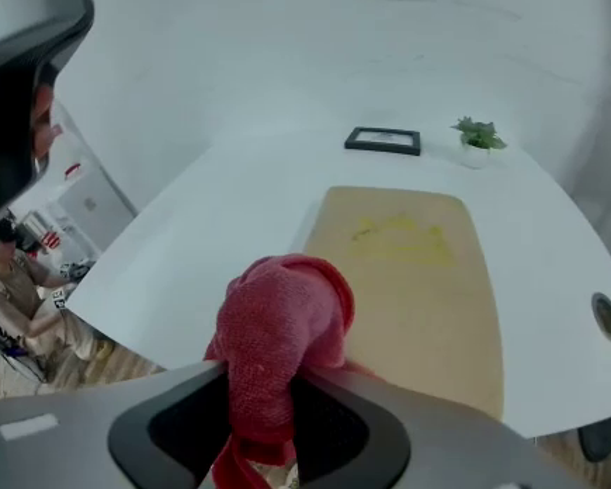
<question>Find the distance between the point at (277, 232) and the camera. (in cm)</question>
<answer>Roughly 28.2 cm.</answer>
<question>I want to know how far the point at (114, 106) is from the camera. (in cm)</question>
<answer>Roughly 51.2 cm.</answer>
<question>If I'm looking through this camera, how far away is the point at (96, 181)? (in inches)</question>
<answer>Roughly 27.9 in.</answer>
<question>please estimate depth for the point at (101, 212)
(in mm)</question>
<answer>Roughly 748 mm.</answer>
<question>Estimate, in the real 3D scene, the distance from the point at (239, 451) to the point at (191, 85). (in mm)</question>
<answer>Roughly 752 mm.</answer>
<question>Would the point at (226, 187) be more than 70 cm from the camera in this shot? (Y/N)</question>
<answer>N.</answer>
